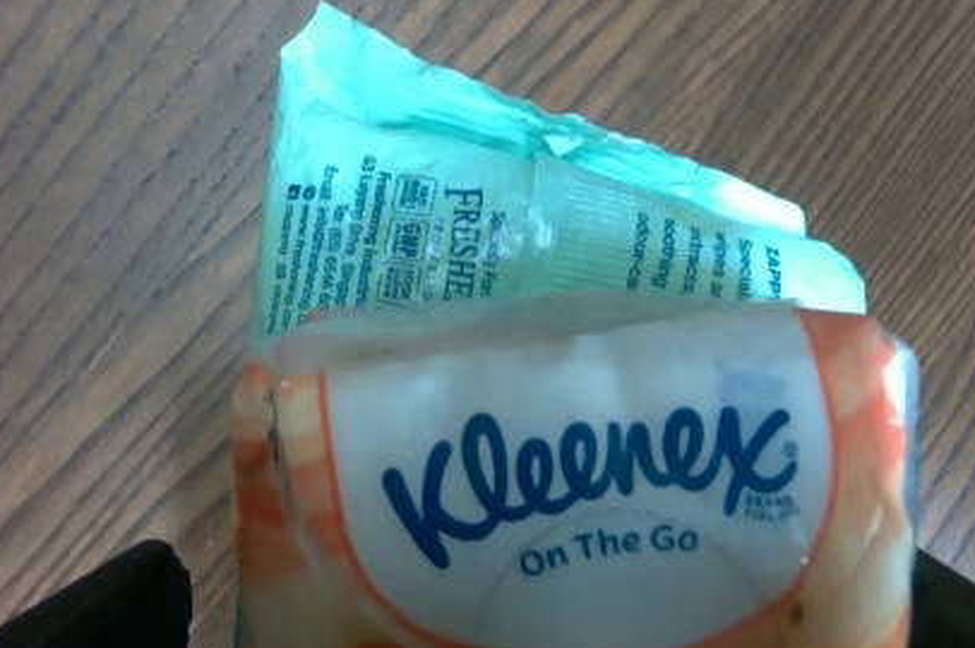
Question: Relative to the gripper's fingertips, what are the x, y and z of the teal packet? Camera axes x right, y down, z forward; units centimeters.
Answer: (-0.6, -4.6, -1.2)

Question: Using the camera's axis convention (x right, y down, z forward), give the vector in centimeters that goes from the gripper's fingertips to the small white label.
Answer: (0.7, -2.1, -3.8)

